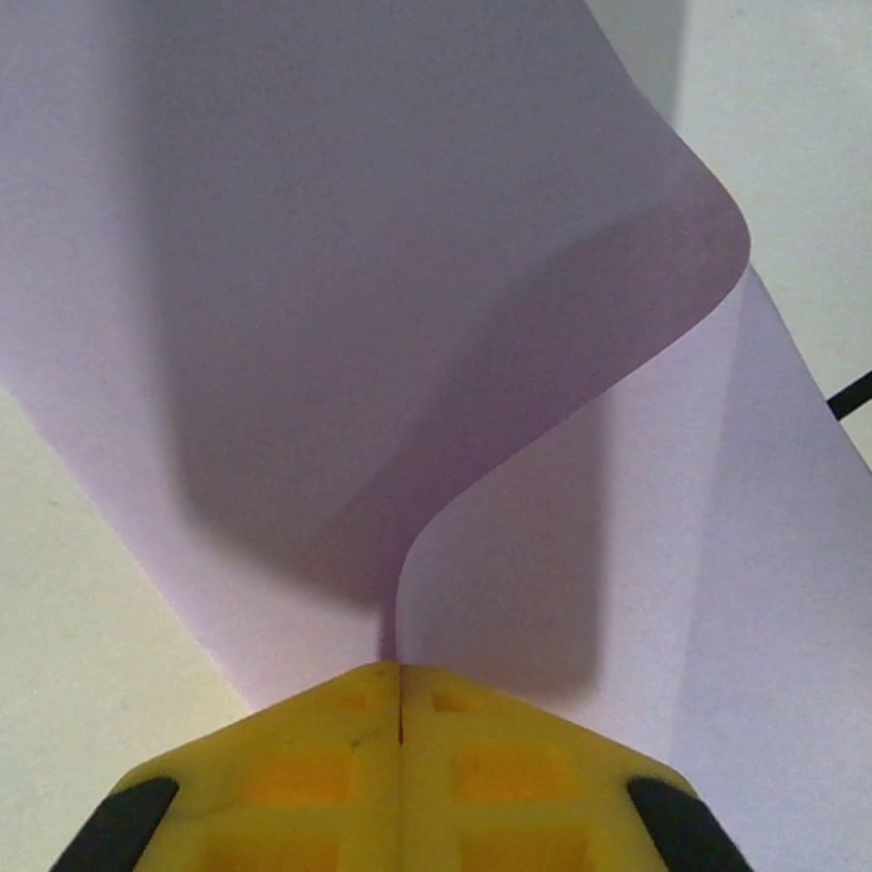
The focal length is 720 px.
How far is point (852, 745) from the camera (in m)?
0.12
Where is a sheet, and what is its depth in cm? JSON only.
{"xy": [260, 273], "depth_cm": 9.8}
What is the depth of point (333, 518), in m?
0.10
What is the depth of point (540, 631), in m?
0.10
